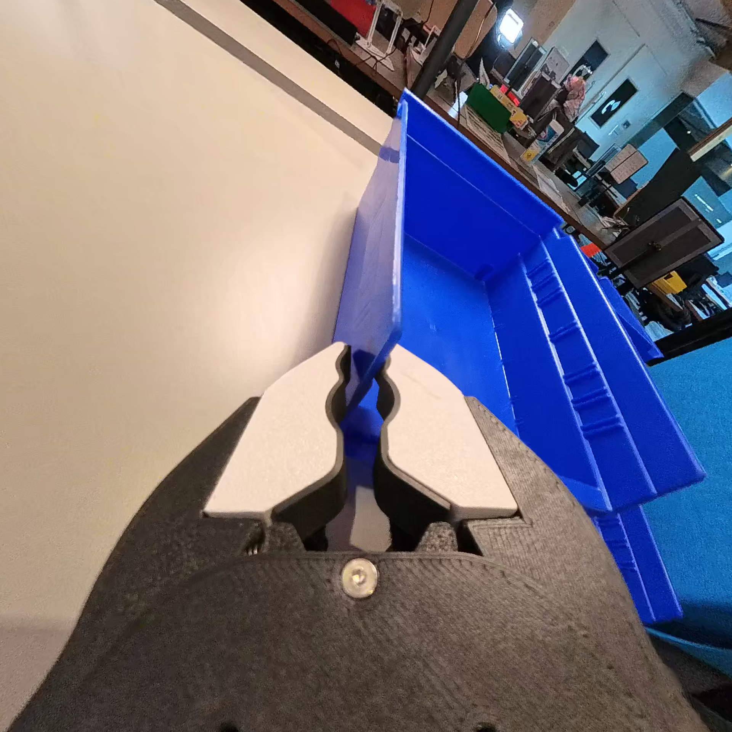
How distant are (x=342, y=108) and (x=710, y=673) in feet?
3.088

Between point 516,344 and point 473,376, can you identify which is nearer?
point 473,376

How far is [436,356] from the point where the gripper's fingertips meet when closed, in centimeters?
14.1

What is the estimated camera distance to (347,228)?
303 millimetres

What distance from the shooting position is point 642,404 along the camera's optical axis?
0.209 m

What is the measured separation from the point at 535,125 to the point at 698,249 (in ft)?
7.876

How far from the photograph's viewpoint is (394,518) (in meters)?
0.075

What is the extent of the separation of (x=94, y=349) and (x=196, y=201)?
0.134 metres

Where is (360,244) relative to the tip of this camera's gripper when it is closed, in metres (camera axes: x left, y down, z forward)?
(0.003, -0.081, 0.082)

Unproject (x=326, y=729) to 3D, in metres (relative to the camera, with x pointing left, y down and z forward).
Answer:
(0.005, 0.043, 0.037)

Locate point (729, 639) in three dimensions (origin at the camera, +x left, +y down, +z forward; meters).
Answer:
(-0.412, 0.310, 0.348)

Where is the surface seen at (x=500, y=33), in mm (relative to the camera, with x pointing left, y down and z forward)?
(-1224, -3017, 2789)

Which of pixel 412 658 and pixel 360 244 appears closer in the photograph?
pixel 412 658

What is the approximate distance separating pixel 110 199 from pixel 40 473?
0.525 ft

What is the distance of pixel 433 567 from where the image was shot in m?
0.051

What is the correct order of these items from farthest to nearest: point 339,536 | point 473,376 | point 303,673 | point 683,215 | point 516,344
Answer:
1. point 683,215
2. point 516,344
3. point 473,376
4. point 339,536
5. point 303,673

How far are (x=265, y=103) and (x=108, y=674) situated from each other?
1.466ft

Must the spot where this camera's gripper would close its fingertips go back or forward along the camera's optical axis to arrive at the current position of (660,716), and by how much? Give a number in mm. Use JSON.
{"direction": "back", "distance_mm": 105}

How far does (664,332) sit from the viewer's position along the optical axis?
3545 millimetres

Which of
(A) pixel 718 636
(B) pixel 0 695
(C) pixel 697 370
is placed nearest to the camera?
(B) pixel 0 695

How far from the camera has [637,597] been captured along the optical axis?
0.332 m

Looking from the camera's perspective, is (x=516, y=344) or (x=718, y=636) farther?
(x=718, y=636)

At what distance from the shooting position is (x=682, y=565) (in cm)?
36.3

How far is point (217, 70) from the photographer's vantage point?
31.9cm

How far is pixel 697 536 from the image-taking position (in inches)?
14.41

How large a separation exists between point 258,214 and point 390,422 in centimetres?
23.0

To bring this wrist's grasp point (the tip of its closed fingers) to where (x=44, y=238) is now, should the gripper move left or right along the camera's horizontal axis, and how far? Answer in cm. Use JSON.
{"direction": "left", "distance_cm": 16.2}
